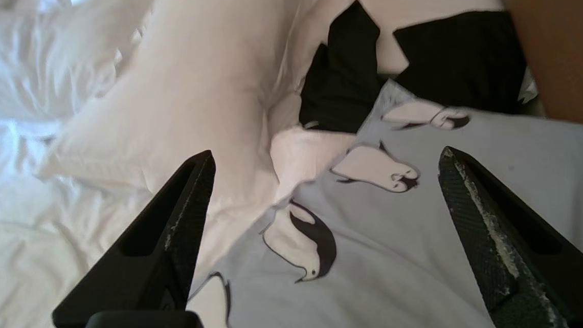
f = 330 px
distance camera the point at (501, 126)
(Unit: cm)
It's roughly 39.0 cm from the lens.
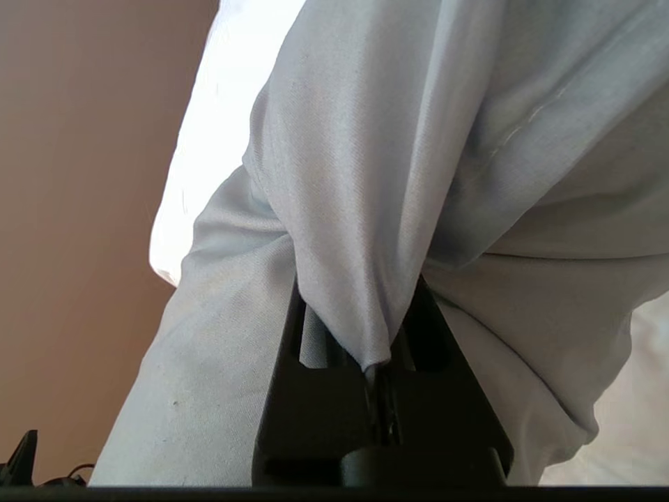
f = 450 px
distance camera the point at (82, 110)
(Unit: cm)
It's roughly 162.3 cm from the lens.
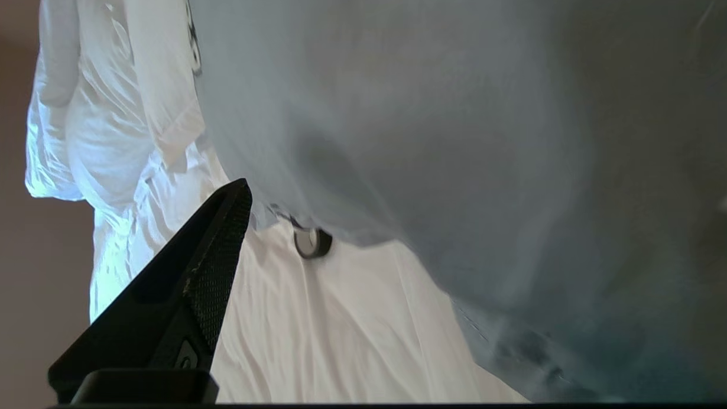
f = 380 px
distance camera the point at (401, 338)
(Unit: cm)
It's roughly 36.2 cm from the lens.
